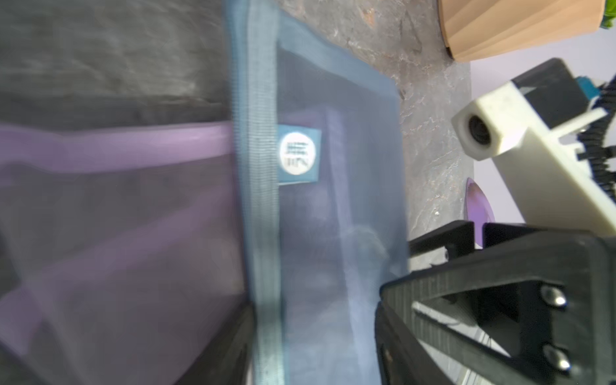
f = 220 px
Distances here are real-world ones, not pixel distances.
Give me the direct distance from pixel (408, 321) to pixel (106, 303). Somewhere around 124 millimetres.
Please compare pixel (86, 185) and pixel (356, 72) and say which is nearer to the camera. Pixel (86, 185) is closer.
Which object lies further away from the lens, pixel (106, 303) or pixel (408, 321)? Pixel (408, 321) is the farther one.
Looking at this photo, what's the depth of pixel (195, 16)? Close to 83 millimetres.
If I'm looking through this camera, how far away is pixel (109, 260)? It's 68 millimetres away.
